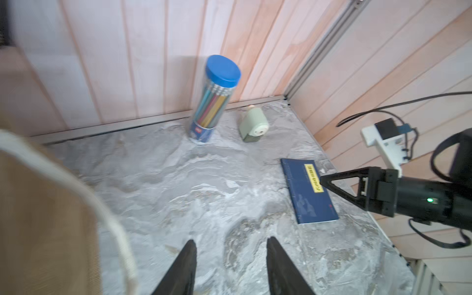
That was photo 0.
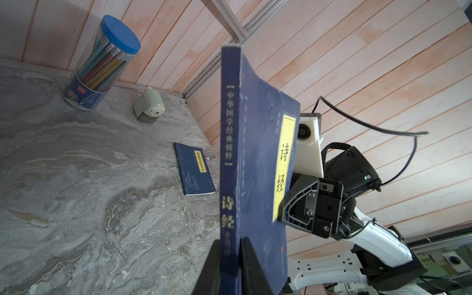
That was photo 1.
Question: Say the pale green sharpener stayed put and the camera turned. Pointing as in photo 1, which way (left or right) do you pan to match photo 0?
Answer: Left.

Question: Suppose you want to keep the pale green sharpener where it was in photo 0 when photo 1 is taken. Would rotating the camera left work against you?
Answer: No.

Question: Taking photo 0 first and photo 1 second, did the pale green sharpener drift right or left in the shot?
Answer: Left.

